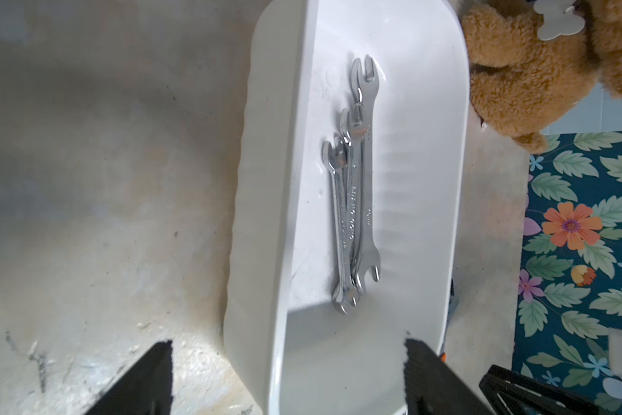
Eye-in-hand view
Prompt: Which way is the wrench at 345,295 from the fingertips, left or right, and how far? A rough figure will do.
Response: 4cm right, more or less.

Prompt: How far forward must the end effector still travel before its fingertips draw level with the wrench at 345,295? A rough figure will do.
Response: About 11cm, forward only.

